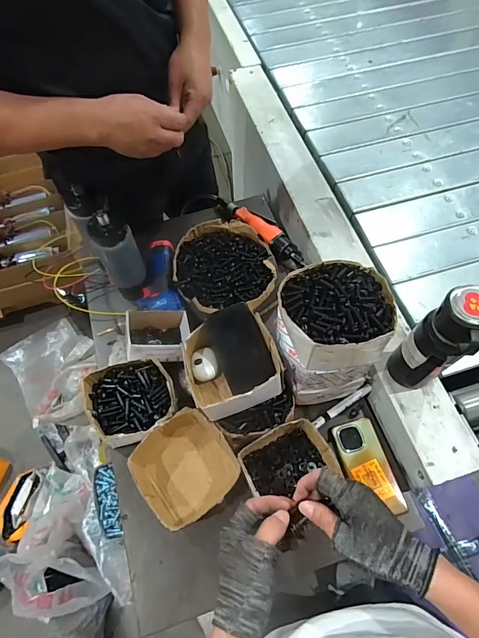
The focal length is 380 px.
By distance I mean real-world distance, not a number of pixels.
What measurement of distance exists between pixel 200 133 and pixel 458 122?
0.653 m

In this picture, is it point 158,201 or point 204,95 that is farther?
point 158,201

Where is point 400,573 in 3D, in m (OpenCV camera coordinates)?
(0.155, 0.245, 0.368)

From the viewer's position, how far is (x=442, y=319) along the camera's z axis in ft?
1.680

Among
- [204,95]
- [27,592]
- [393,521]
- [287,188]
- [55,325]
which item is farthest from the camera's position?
[55,325]

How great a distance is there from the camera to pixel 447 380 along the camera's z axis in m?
0.843

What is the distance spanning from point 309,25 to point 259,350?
113.7cm

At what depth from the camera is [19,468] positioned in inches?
51.57

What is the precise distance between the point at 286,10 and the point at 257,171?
598mm

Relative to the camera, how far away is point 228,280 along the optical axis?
800 mm

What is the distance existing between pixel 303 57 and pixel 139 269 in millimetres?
936

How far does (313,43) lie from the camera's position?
119.6 centimetres

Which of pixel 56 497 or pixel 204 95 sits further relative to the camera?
pixel 56 497

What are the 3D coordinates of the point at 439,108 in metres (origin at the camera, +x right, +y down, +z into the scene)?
(0.536, -0.563, 1.023)

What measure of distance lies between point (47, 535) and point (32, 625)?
228mm

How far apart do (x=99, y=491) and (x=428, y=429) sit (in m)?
0.762

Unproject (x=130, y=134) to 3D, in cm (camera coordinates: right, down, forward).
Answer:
(-16.6, -28.2, 58.4)

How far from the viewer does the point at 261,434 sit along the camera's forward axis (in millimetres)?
650

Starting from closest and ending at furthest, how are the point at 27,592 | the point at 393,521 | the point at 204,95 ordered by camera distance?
the point at 393,521
the point at 204,95
the point at 27,592

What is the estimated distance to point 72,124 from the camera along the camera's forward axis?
56.7 cm

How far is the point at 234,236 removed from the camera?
85.7 cm

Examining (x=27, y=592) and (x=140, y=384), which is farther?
(x=27, y=592)

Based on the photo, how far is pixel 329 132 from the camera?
3.374 ft
